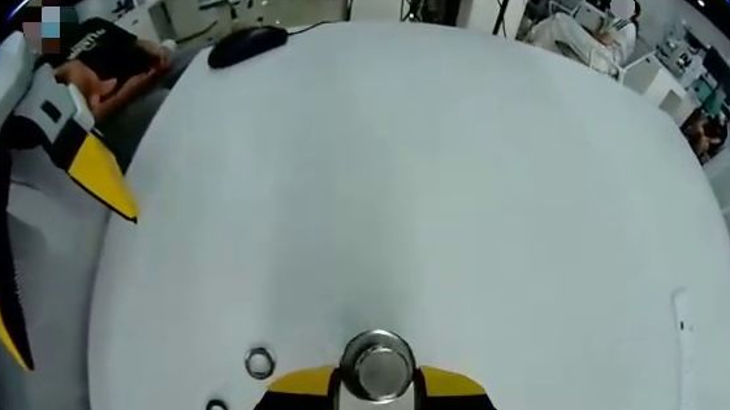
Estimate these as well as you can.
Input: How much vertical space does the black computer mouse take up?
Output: 0.03 m
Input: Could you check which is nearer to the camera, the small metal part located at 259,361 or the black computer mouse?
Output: the small metal part
